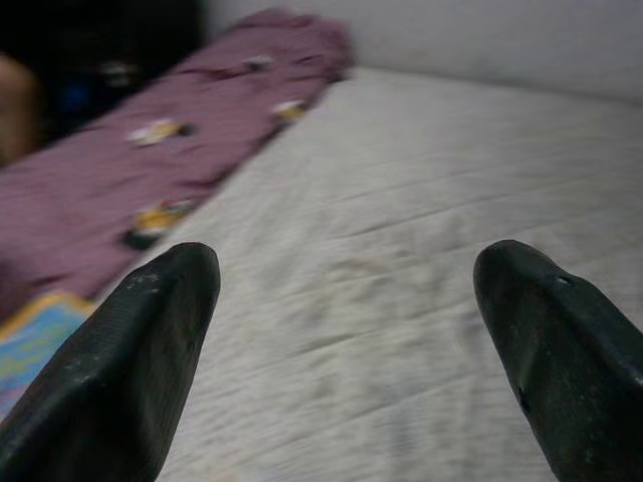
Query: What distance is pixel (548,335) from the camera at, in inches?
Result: Maybe 2.8 inches.
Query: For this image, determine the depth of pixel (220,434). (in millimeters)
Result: I'd estimate 413 millimeters.
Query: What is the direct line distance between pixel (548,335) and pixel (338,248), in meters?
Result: 0.560 meters
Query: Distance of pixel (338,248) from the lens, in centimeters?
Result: Roughly 63.1 centimeters.
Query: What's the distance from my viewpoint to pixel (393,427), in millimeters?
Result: The depth is 419 millimeters.
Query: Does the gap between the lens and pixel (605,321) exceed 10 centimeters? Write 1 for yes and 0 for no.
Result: 0
